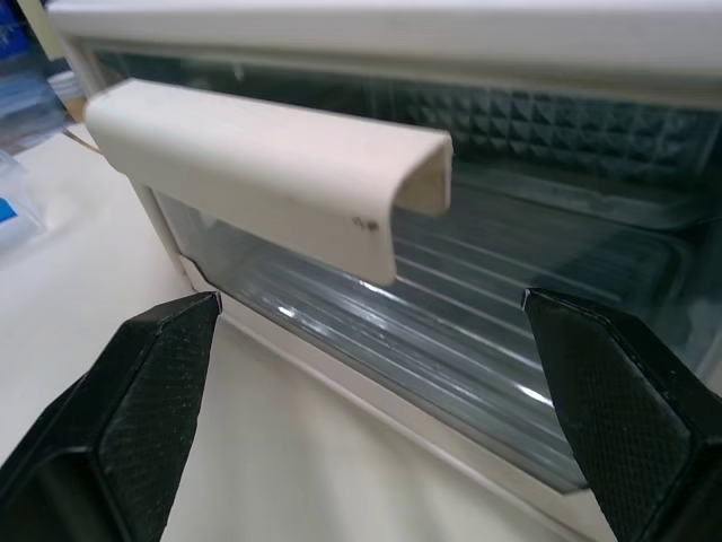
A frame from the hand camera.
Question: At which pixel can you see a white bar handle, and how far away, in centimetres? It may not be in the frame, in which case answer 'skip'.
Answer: (x=271, y=169), 10 cm

